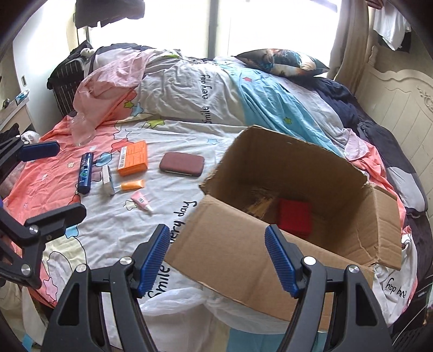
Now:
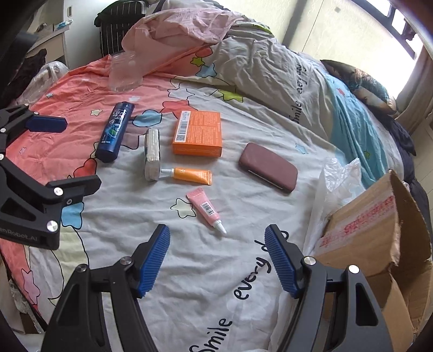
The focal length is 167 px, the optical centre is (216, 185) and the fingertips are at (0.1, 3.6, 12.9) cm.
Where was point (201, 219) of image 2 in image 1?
[139, 207]
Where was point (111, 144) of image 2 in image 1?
[85, 181]
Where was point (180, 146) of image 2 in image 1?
[121, 170]
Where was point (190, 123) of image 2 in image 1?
[126, 154]
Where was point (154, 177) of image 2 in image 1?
[112, 193]
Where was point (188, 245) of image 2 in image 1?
[134, 223]
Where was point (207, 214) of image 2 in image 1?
[141, 203]
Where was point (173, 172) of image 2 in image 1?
[121, 186]
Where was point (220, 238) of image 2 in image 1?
[151, 215]
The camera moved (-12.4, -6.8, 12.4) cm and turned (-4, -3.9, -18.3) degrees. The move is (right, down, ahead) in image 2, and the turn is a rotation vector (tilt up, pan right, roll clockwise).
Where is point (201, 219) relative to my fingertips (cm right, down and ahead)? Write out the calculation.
In image 1: (139, 207)
Lens distortion: too large to triangulate
Estimated depth: about 21.1 cm
Right of the camera = (x - centre x) * depth / focal length = (201 - 216) * 21.1 / 167 = -1.9 cm
Down from the camera = (y - centre y) * depth / focal length = (219 - 185) * 21.1 / 167 = 4.3 cm
Offset = (right, down, depth) - fingertips = (-1.9, 4.3, 21.1) - (0.1, 3.6, 12.9) = (-2.0, 0.7, 8.2) cm
If I closed now, would that point be between the fingertips? no
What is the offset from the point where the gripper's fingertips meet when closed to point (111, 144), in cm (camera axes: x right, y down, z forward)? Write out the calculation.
In image 1: (85, 181)
Lens distortion: too large to triangulate
Estimated depth: about 21.6 cm
Right of the camera: about -16.4 cm
Down from the camera: about -6.3 cm
Offset = (right, down, depth) - fingertips = (-16.4, -6.3, 21.6) - (0.1, 3.6, 12.9) = (-16.5, -9.9, 8.7) cm
If I closed now, would that point be between the fingertips? no
